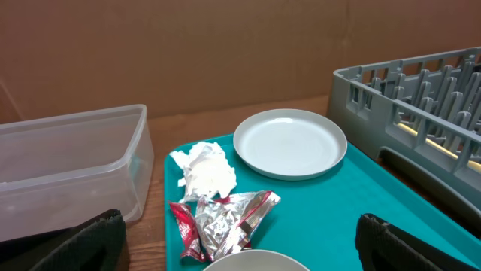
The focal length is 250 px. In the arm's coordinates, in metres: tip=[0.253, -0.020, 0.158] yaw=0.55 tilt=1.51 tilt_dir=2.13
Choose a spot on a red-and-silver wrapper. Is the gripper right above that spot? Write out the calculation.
Red-and-silver wrapper: at (229, 217)
Spot straight below the gripper: below the picture
Error right in the picture ≈ -0.024 m
Error up in the picture ≈ 0.127 m
Picture right, in the arm's axes = (cos(yaw), sin(yaw)) = (cos(0.55), sin(0.55)) = (0.853, 0.523)
Picture up, in the arm's axes = (-sin(yaw), cos(yaw)) = (-0.523, 0.853)
Move = error right × picture right + error up × picture up = -0.024 × (0.853, 0.523) + 0.127 × (-0.523, 0.853) = (-0.087, 0.096) m
New position = tip + move = (0.253, -0.020) + (-0.087, 0.096) = (0.166, 0.076) m
Distance to move = √((-0.087)² + 0.096²) = 0.130 m
Lined up (within 0.02 m)? 0.130 ≥ 0.02, so no
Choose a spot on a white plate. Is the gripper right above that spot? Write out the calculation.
White plate: at (289, 142)
Spot straight below the gripper: below the picture
Error right in the picture ≈ 0.076 m
Error up in the picture ≈ 0.318 m
Picture right, in the arm's axes = (cos(yaw), sin(yaw)) = (cos(0.55), sin(0.55)) = (0.853, 0.523)
Picture up, in the arm's axes = (-sin(yaw), cos(yaw)) = (-0.523, 0.853)
Move = error right × picture right + error up × picture up = 0.076 × (0.853, 0.523) + 0.318 × (-0.523, 0.853) = (-0.101, 0.311) m
New position = tip + move = (0.253, -0.020) + (-0.101, 0.311) = (0.152, 0.291) m
Distance to move = √((-0.101)² + 0.311²) = 0.327 m
Lined up (within 0.02 m)? 0.327 ≥ 0.02, so no
